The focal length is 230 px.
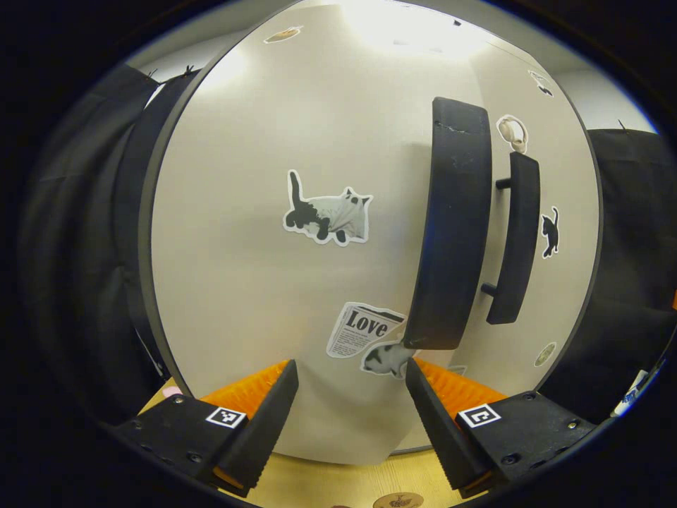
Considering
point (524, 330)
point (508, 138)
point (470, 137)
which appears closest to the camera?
point (470, 137)

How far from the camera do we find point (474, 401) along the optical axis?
0.233 feet

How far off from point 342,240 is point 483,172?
0.304 ft

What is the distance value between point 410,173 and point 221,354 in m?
0.213

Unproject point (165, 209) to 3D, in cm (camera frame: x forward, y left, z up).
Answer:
(13.7, 13.8, 4.0)

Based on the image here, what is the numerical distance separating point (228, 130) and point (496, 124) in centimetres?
21.4

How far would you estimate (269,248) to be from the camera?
141mm

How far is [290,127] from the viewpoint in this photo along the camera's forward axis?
0.128 m

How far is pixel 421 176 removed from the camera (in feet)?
0.438

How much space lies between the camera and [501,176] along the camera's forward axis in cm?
12.9

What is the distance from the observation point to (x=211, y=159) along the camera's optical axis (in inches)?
5.16

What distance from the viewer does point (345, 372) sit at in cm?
15.5

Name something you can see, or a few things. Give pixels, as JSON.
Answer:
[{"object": "round brown coaster-like disc", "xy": [398, 500]}]

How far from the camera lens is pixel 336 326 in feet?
0.488

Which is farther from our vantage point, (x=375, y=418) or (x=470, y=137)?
(x=375, y=418)

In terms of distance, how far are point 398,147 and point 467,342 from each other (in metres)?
0.177

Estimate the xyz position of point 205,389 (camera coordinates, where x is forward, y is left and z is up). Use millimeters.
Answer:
(160, 140, -155)

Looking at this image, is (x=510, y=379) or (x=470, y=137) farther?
(x=510, y=379)
